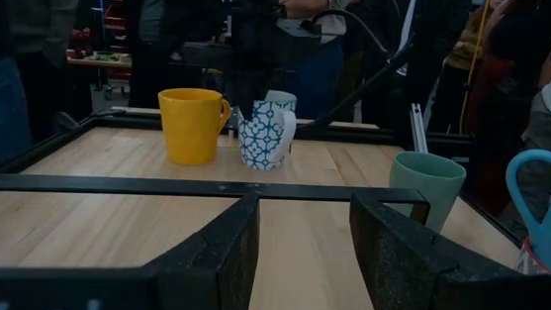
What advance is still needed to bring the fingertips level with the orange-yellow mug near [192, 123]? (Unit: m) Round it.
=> 0.37 metres.
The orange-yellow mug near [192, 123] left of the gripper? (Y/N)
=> Y.
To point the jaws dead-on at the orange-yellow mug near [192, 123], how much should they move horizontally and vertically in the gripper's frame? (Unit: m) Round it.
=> Left: 0.15 metres, down: 0.06 metres.
